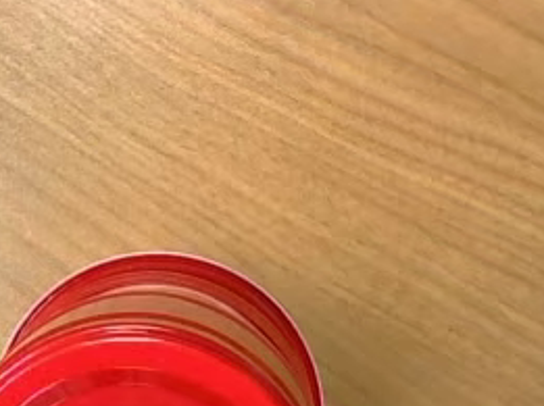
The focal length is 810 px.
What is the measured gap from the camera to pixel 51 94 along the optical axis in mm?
237

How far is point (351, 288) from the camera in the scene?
0.789 ft

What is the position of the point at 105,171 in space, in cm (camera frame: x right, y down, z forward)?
(-4.9, -0.9, 23.7)

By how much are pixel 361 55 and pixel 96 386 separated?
157 millimetres

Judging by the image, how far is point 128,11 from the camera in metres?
0.243

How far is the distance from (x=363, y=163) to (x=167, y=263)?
6.4cm

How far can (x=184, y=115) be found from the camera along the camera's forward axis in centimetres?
24.1

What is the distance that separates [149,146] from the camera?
0.239 m

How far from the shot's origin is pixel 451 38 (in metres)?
0.251

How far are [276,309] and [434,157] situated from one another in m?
0.064

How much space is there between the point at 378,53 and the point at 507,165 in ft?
0.163

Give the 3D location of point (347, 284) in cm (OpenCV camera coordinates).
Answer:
(2.1, 2.4, 24.1)

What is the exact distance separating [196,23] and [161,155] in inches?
1.58

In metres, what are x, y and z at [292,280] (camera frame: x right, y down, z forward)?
(0.006, 0.023, 0.239)

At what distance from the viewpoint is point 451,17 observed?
25.2 cm

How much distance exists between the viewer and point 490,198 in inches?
9.75

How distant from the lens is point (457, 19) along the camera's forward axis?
0.252 meters

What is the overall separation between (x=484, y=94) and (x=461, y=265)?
5.0 cm
